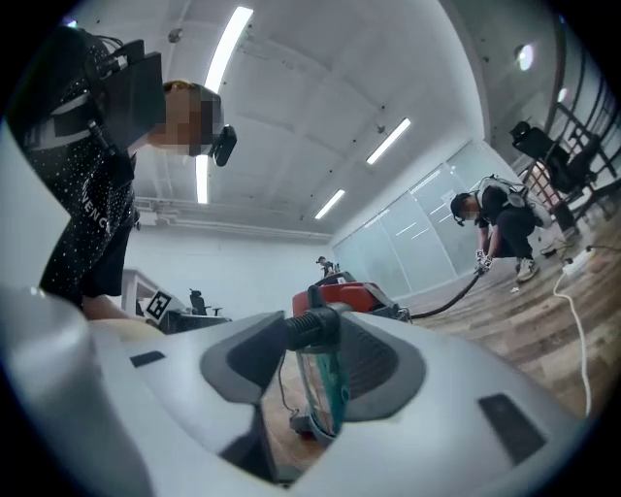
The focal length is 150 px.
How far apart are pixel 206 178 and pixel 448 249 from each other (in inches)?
204.92

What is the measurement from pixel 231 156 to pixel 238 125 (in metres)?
0.807

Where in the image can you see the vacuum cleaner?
(342,289)

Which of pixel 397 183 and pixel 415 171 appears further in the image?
pixel 397 183

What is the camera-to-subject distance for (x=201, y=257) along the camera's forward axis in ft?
11.120

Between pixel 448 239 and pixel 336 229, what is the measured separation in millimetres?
3764

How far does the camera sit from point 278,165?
361.8 cm

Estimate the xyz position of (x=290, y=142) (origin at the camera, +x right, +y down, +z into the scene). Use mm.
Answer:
(-536, -2505, 3094)

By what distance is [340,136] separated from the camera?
313.5cm

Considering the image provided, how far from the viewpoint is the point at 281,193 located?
14.914 feet

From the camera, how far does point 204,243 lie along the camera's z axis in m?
3.593

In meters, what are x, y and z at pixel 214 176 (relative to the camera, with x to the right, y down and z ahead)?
(-2.638, -1.881, 3.309)

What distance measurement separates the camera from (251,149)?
3010 mm

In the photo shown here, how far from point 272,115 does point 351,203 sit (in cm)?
361.5

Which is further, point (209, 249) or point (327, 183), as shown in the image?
point (327, 183)

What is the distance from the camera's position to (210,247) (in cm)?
364.1

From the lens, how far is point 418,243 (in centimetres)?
312.8

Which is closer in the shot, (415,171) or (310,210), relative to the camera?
(415,171)
